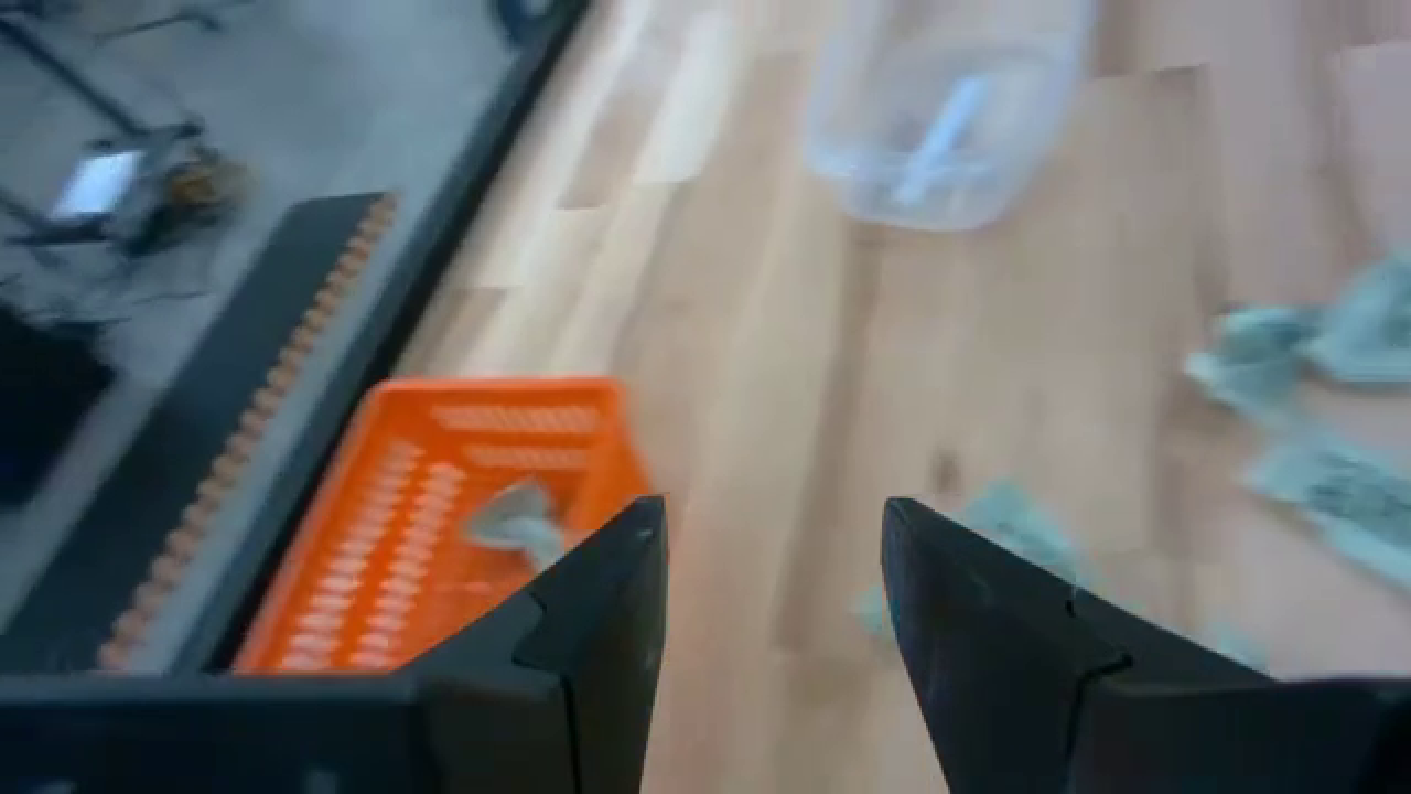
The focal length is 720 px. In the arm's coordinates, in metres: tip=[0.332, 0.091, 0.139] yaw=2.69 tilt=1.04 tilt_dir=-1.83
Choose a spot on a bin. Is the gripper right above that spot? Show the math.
Bin: pixel (431, 541)
Spot straight below the gripper: (889, 730)
Gap right in the image ≈ -0.169 m
Gap up in the image ≈ 0.081 m
Image right, in the arm's axes = (cos(yaw), sin(yaw)) = (cos(2.69), sin(2.69)) = (-0.900, 0.436)
Image up, in the arm's axes = (-sin(yaw), cos(yaw)) = (-0.436, -0.900)
Move = gap right × image right + gap up × image up = -0.169 × (-0.900, 0.436) + 0.081 × (-0.436, -0.900) = (0.117, -0.147) m
New position = tip + move = (0.332, 0.091) + (0.117, -0.147) = (0.449, -0.056) m
Length of the move = √(0.117² + (-0.147)²) = 0.188 m
Lined up (within 0.02 m)? 0.188 ≥ 0.02, so no
